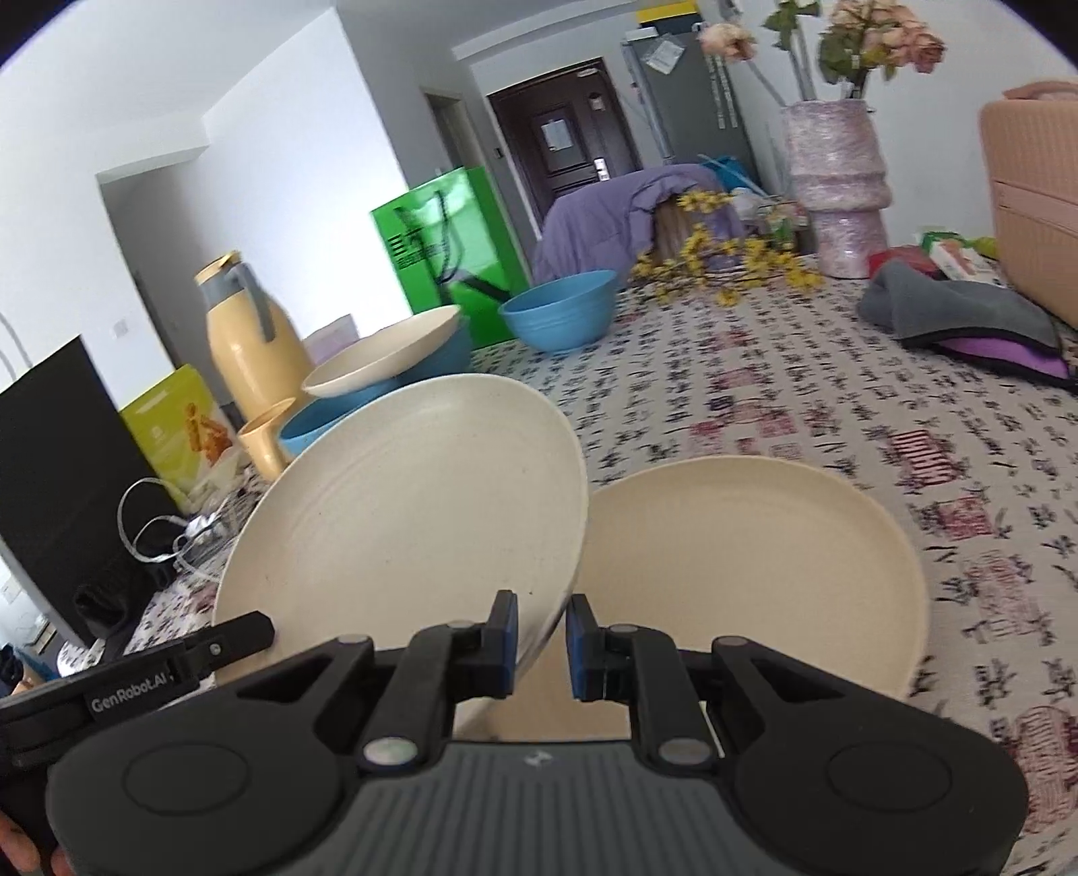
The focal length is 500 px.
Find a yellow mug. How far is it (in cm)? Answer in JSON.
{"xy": [260, 433], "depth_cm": 54.4}
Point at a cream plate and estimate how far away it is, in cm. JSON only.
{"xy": [773, 552], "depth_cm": 23.0}
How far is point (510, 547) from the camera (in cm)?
17.7
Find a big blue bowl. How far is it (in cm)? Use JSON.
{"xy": [563, 315], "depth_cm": 53.1}
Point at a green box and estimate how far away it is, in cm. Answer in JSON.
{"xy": [447, 238], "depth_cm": 66.2}
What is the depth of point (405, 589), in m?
0.188
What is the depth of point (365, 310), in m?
3.066
